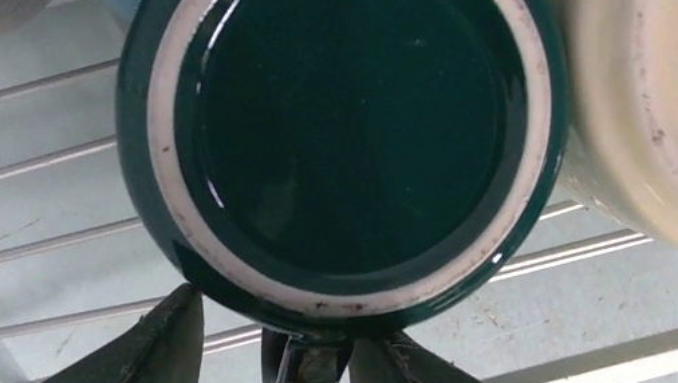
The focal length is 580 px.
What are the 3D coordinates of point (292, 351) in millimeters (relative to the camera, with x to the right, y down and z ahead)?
(-10, 36, 127)

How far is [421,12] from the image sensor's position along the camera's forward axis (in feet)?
0.327

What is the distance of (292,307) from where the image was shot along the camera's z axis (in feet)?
0.334

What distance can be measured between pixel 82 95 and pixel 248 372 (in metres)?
0.132

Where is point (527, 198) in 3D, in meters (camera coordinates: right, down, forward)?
(0.033, 0.002, 0.106)

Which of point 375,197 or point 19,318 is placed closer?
point 375,197

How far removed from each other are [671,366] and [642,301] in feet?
0.365

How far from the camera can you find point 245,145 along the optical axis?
0.098 metres

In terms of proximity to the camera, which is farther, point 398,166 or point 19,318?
point 19,318

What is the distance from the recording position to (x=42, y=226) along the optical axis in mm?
217

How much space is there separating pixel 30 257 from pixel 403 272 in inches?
7.02

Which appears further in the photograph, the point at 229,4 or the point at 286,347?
the point at 286,347

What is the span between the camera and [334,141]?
100 mm

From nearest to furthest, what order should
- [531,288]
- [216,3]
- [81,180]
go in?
1. [216,3]
2. [81,180]
3. [531,288]

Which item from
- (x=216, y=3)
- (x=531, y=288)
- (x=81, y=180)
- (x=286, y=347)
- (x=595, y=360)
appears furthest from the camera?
(x=531, y=288)

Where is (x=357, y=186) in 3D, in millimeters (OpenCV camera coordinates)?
(3, -1, 101)

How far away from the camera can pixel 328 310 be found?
0.103m

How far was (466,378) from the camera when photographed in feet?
0.302

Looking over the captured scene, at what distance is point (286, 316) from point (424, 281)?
26 millimetres

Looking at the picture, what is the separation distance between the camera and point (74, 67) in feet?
0.694

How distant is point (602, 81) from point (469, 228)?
3.5cm

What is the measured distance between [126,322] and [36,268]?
4.2cm

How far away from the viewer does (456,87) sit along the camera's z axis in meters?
0.102
